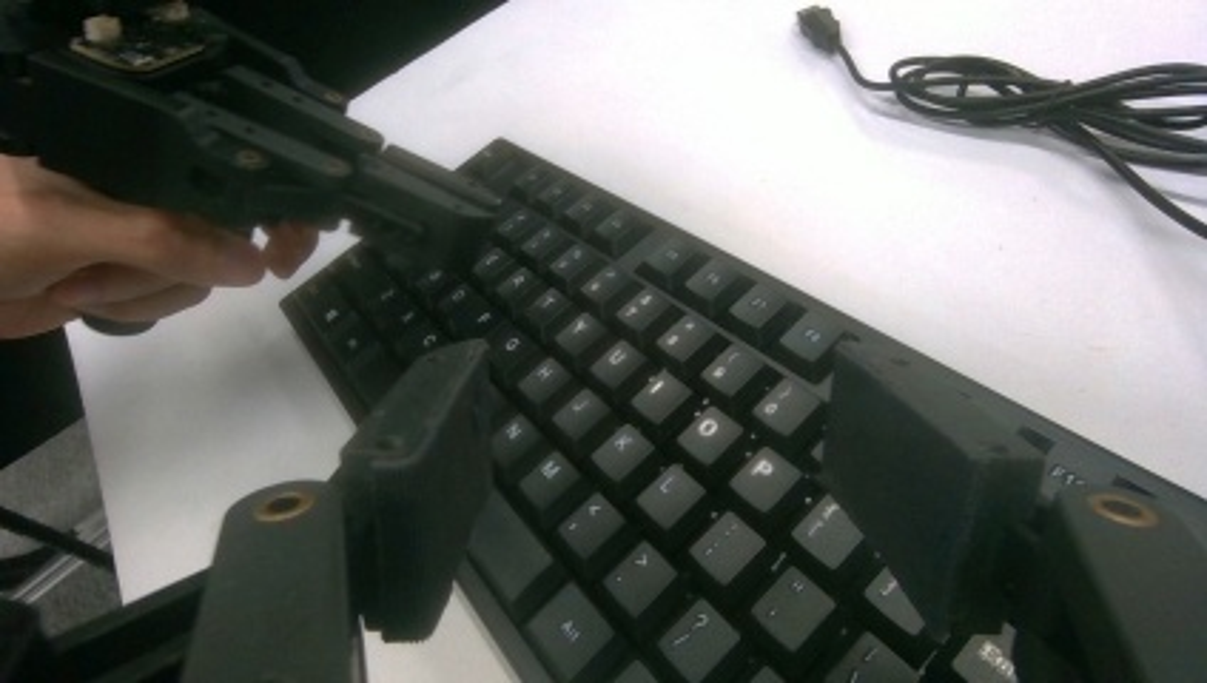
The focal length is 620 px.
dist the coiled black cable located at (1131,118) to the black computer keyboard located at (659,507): 20.6cm
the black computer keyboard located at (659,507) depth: 15.4cm
